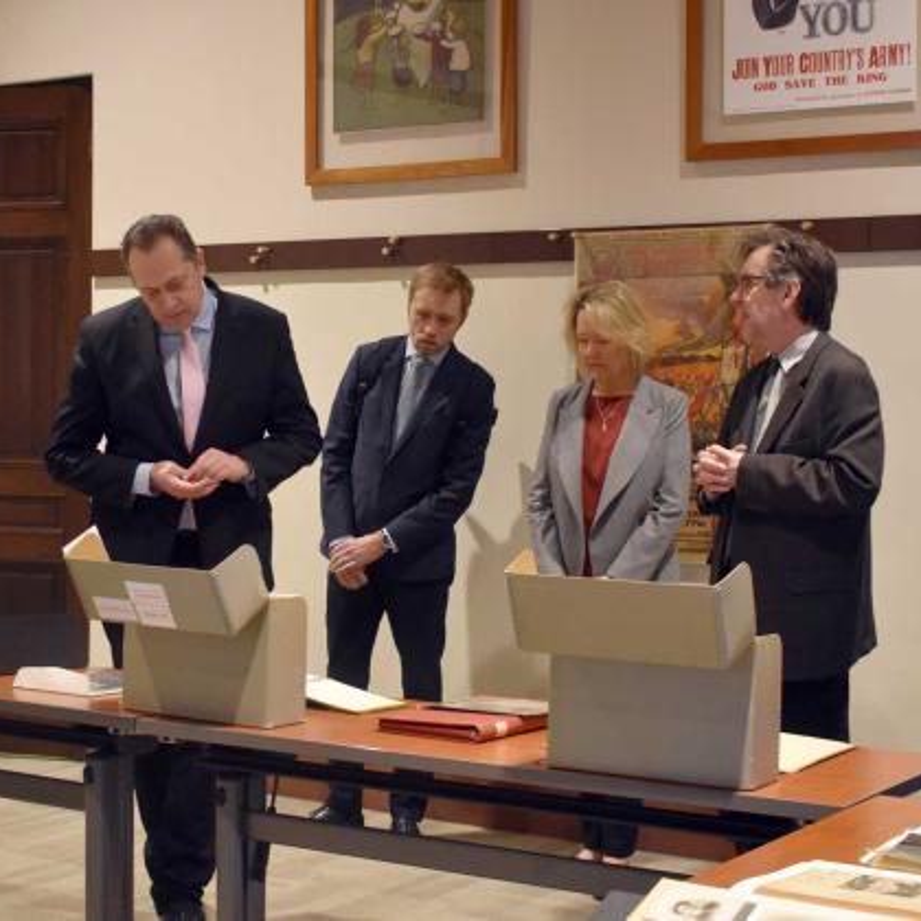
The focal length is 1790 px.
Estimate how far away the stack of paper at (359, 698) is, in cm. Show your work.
Endpoints: (305, 678), (403, 704)
Real size ≈ 18.8 cm
Size in pixels = sqrt((403 - 305)^2 + (704 - 678)^2) = 101 px
Depth = focal length * real size / size in pixels = 1790 * 18.8 / 101 = 333.2 cm
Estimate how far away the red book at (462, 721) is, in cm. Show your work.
Endpoints: (380, 715), (543, 728)
Real size ≈ 28.1 cm
Size in pixels = sqrt((543 - 380)^2 + (728 - 715)^2) = 164 px
Depth = focal length * real size / size in pixels = 1790 * 28.1 / 164 = 306.7 cm
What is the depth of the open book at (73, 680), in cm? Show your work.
Endpoints: (12, 680), (121, 683)
Real size ≈ 21.1 cm
Size in pixels = sqrt((121 - 12)^2 + (683 - 680)^2) = 109 px
Depth = focal length * real size / size in pixels = 1790 * 21.1 / 109 = 346.5 cm
